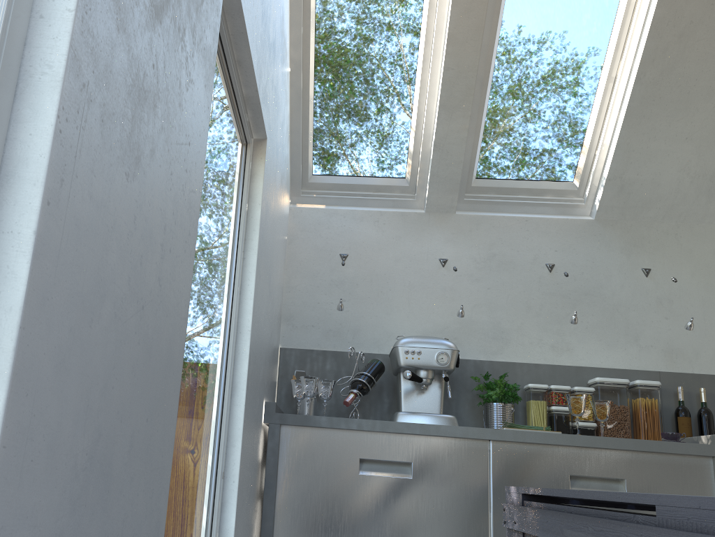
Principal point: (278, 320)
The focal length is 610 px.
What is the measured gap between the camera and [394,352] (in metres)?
3.14

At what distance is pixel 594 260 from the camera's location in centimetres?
352

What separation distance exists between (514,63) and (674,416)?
206 centimetres

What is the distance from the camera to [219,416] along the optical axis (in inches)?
86.2

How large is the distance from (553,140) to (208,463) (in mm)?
2804

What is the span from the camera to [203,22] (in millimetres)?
1371

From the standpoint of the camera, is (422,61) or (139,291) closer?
(139,291)

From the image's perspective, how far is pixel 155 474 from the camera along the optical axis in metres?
1.16

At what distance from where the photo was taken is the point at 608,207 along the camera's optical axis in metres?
3.53

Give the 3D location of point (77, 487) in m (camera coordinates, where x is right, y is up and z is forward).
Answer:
(-0.27, -0.22, 0.81)

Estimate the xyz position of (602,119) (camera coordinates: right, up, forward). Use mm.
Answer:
(1800, 1120, 3411)

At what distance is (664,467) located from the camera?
2709mm

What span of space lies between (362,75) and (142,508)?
3012 mm

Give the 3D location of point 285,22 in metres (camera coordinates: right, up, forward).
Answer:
(0.03, 1.48, 3.03)

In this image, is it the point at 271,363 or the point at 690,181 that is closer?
the point at 271,363

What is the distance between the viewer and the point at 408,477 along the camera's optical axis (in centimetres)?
278

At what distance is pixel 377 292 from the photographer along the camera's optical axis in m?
3.57

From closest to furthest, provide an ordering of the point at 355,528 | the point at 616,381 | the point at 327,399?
the point at 355,528 → the point at 327,399 → the point at 616,381

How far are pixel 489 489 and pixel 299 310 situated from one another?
142 cm

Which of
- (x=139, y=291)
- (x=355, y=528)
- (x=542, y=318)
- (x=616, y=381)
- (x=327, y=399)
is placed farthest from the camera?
(x=542, y=318)

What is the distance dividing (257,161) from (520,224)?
185 cm

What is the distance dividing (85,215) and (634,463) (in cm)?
276

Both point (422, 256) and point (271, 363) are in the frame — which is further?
point (422, 256)
